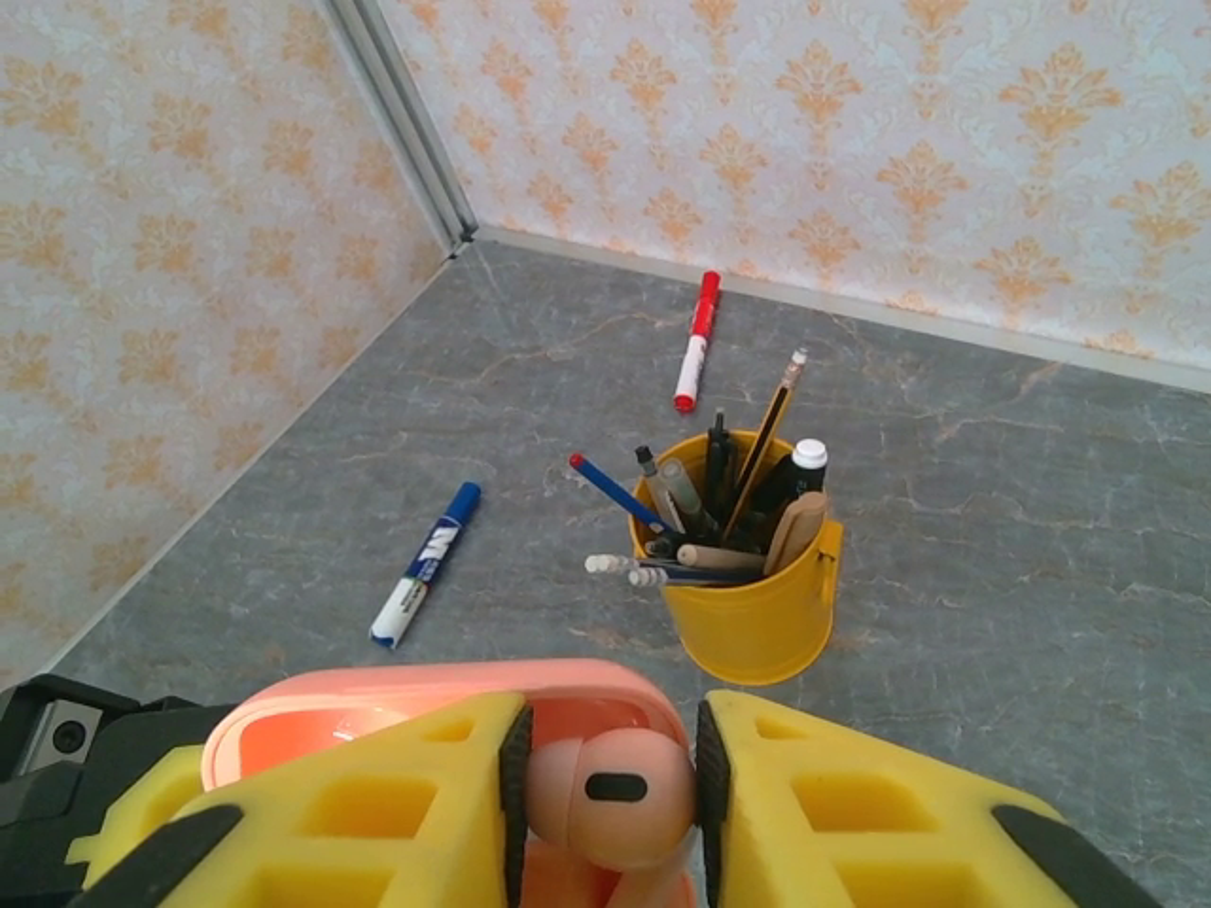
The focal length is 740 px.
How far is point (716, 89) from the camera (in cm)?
53.8
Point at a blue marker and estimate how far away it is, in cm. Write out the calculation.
Location: (405, 600)
Edges: (380, 642), (474, 484)
Apparent size = √((474 − 380)² + (642 − 484)²) = 184 px
Actual size ≈ 12.7 cm
Distance = focal length × actual size ÷ apparent size = 740 × 12.7 ÷ 184 = 51.1 cm
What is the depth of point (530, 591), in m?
0.49
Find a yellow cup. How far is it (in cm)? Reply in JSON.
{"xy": [754, 634], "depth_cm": 36.6}
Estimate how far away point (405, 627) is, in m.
0.49
